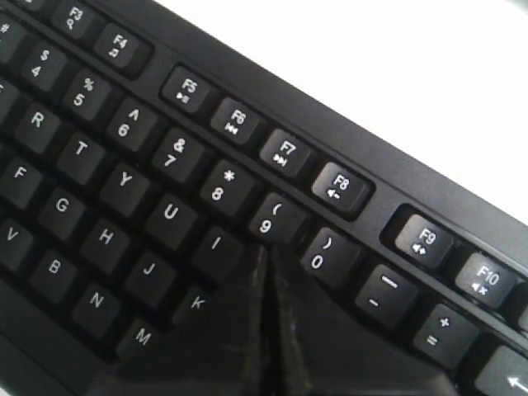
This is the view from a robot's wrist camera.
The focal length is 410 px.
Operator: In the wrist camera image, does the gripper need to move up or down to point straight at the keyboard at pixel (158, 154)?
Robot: Up.
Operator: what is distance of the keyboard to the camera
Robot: Around 5.2 inches.
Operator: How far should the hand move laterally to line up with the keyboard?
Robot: Left by 1.4 inches.
